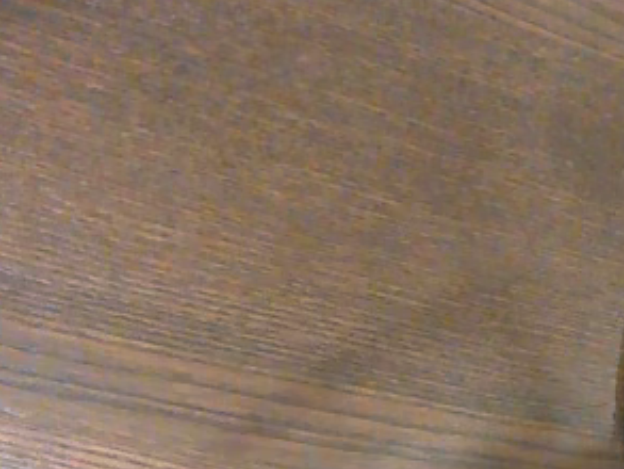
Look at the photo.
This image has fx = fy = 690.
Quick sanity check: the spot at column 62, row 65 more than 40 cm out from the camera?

No

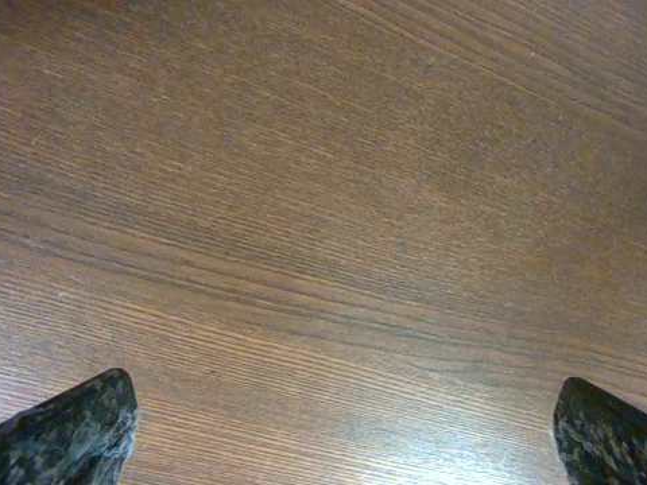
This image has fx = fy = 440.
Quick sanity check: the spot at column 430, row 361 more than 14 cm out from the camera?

Yes

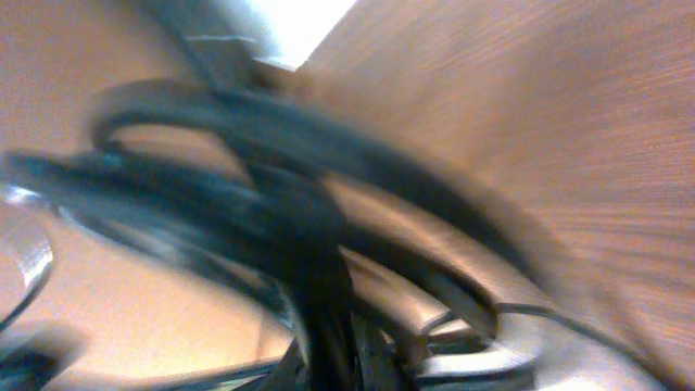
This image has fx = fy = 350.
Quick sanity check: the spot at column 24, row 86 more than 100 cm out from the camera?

No

